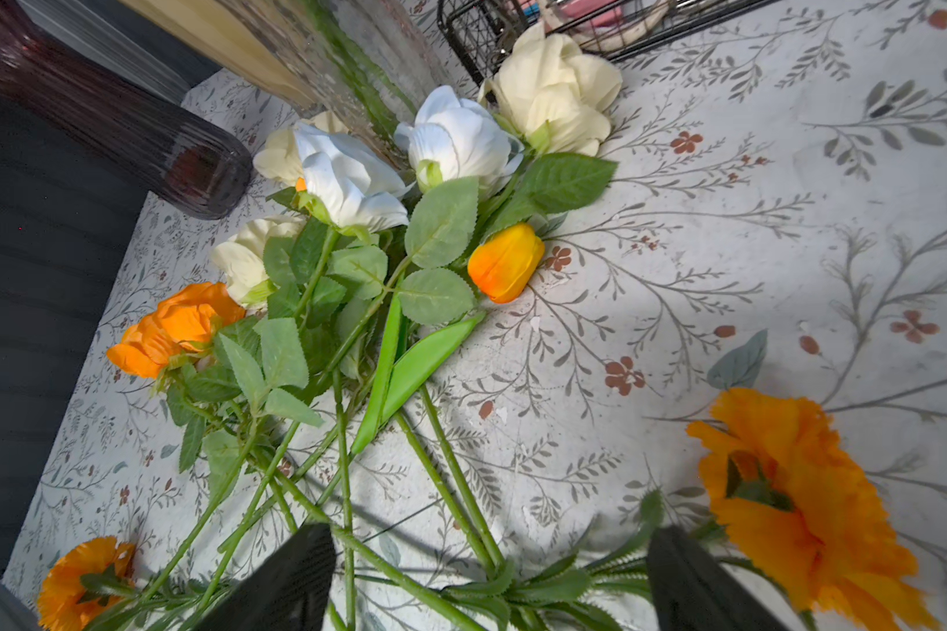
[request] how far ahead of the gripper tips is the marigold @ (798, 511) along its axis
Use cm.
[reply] 2.4
